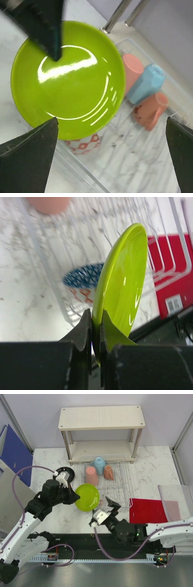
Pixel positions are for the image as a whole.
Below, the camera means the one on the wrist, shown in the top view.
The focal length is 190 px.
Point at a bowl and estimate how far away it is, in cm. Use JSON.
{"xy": [83, 142], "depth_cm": 29.8}
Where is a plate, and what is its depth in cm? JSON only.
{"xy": [69, 79], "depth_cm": 25.7}
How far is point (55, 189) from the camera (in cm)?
34.0
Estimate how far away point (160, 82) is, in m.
0.509
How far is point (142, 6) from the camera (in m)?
0.685
